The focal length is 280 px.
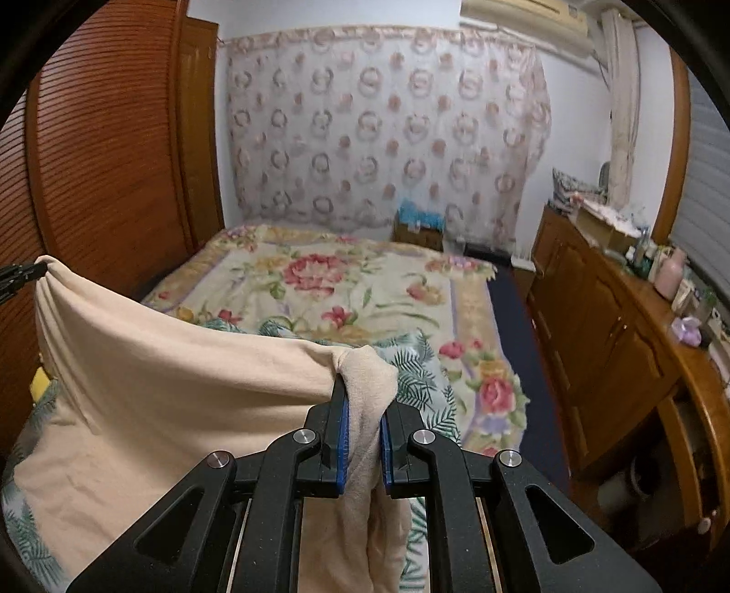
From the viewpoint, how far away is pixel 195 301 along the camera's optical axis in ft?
2.815

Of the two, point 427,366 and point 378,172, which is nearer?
point 427,366

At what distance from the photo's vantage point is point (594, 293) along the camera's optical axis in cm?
102.6

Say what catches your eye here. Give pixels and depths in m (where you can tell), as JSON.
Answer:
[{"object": "beige garment", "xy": [183, 392], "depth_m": 0.121}, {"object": "wooden sideboard", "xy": [628, 337]}, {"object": "bed", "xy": [346, 292], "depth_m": 1.007}]

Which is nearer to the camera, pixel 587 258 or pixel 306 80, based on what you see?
pixel 587 258

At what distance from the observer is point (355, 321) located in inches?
34.80

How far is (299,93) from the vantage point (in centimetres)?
140.6

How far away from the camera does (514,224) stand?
1683mm

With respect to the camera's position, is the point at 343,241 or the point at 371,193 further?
the point at 371,193

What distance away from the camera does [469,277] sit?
1148 mm

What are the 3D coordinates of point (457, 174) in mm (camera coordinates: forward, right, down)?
(1601, 604, -884)

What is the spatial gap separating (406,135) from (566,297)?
4.453 feet

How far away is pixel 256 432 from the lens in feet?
0.411

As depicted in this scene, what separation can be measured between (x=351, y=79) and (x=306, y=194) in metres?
0.868

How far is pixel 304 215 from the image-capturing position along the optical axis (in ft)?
6.391

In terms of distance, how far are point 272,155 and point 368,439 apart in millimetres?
2065

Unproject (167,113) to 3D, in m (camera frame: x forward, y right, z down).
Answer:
(0.721, -0.792, -0.801)

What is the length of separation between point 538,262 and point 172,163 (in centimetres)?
219.1
